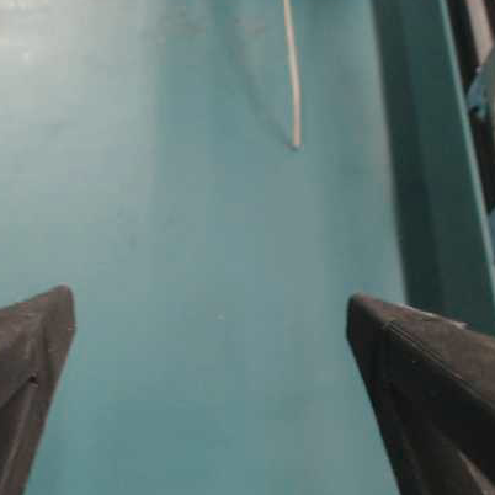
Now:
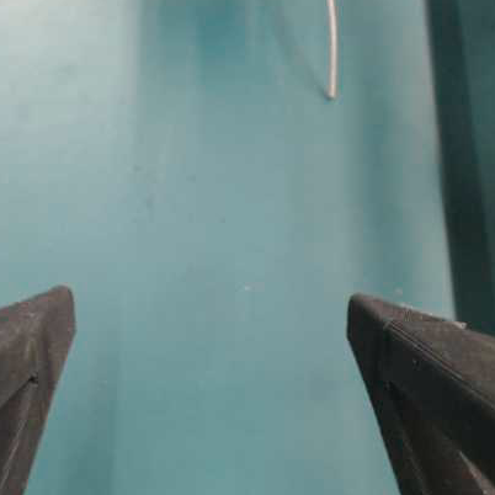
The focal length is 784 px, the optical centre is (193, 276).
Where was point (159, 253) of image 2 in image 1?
[142, 287]
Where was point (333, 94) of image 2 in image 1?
[297, 144]
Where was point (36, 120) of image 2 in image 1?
[29, 171]
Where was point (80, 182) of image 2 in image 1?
[70, 226]
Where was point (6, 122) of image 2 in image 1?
[2, 173]
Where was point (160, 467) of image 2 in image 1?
[147, 480]
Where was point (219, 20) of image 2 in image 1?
[193, 80]
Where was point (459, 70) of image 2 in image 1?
[410, 121]
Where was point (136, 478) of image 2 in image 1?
[124, 490]
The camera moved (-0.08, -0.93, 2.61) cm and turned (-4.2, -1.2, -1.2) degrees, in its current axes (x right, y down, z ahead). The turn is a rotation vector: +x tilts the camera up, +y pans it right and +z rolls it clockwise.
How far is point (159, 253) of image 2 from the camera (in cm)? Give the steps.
Same point in image 1: (142, 287)
Lens distortion: small
With the camera's turn undone = (142, 287) rotated by (4.2, 1.2, 1.2) degrees = (159, 229)
Shift in y = 229 − 253 = -24 px
Pixels from centre = 229 − 276 = -47 px
Depth = (focal length × move down − pixels from centre × move ahead) / shift = (784 × (-0.93) − (-47) × 2.61) / (-24) = (-729.12 − (-122.67)) / (-24) = -606.45 / (-24) = 25.3 cm
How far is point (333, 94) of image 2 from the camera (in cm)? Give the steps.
Same point in image 1: (297, 144)
Lens distortion: small
With the camera's turn undone = (297, 144) rotated by (4.2, 1.2, 1.2) degrees = (319, 86)
Shift in x = 319 − 333 = -14 px
Pixels from centre = 319 − 193 = 126 px
Depth = (focal length × move right − pixels from centre × move ahead) / shift = (784 × (-0.08) − 126 × 2.61) / (-14) = (-62.72 − 328.86) / (-14) = -391.58 / (-14) = 28.0 cm
